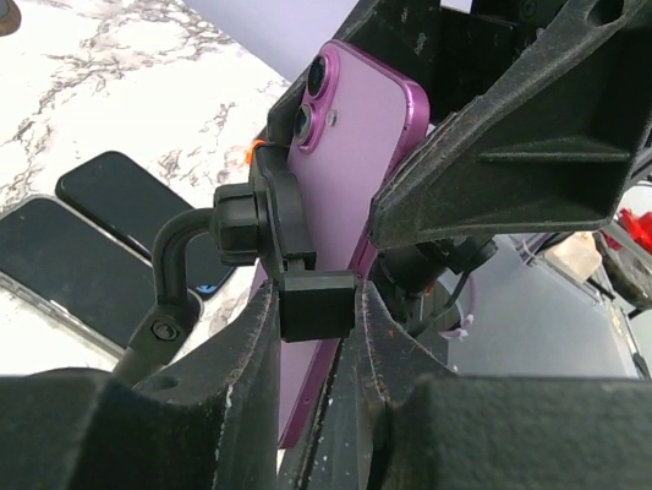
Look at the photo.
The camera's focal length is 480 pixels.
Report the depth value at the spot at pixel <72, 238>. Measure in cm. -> around 35.1 centimetres
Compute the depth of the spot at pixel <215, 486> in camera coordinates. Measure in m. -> around 0.064 metres
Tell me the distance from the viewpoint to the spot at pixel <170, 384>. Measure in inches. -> around 2.9 inches
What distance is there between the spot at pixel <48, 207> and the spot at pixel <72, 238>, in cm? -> around 3.0 centimetres
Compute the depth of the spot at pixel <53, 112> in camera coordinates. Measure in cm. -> around 42.9 centimetres
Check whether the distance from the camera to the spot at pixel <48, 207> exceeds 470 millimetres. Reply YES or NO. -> NO
